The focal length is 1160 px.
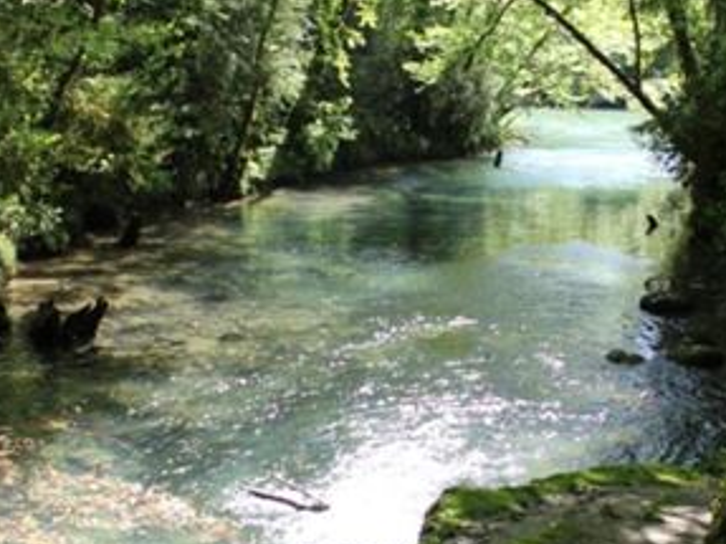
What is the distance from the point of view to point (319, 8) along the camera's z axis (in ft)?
95.8

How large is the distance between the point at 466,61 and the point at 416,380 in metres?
20.0

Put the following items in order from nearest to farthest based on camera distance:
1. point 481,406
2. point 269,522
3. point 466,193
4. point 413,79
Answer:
point 269,522, point 481,406, point 466,193, point 413,79

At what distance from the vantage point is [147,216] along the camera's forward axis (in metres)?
24.7

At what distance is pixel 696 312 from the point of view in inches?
679

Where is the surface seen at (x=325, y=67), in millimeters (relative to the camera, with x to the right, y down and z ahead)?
(-1038, -5666, 32322)

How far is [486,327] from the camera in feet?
53.6

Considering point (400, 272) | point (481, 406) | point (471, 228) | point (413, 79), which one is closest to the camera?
point (481, 406)

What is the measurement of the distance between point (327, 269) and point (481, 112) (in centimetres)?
2193

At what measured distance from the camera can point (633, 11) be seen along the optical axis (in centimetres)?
2385

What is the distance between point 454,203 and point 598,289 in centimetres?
1084

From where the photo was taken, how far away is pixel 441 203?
2962cm

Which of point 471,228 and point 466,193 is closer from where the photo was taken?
point 471,228

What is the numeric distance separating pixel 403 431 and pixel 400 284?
7.25 metres

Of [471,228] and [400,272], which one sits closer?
[400,272]

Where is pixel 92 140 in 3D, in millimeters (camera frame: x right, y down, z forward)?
(-4452, -2167, 19414)

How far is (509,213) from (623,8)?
550cm

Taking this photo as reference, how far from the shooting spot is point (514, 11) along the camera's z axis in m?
30.2

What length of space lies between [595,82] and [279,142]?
1603 centimetres

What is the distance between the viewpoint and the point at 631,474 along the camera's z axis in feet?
27.6

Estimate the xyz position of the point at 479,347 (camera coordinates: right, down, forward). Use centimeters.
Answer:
(153, 99, 1519)

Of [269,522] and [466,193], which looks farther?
[466,193]

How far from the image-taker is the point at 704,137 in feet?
71.7
